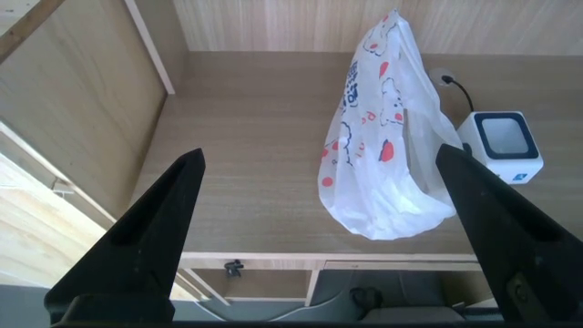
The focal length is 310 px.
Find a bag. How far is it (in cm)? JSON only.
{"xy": [383, 195], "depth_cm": 38.6}
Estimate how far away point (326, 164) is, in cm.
48.8
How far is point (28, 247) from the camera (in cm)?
59.9
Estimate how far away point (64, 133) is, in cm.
37.7
